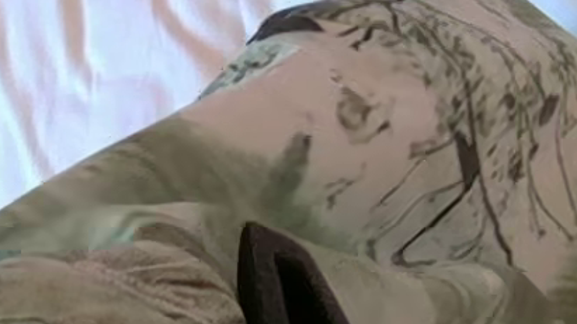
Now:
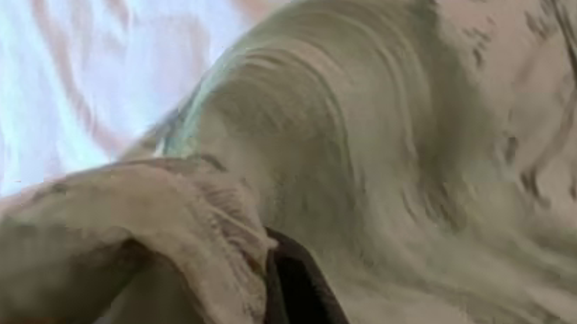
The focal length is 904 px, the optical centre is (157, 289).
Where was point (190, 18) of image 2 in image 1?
[152, 79]
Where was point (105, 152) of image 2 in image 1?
hidden
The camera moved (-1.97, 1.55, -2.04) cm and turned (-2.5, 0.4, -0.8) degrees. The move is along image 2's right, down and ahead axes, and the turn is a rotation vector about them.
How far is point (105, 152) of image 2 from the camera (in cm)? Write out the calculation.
In image 1: hidden, so can't triangulate
Depth ≈ 50.6 cm
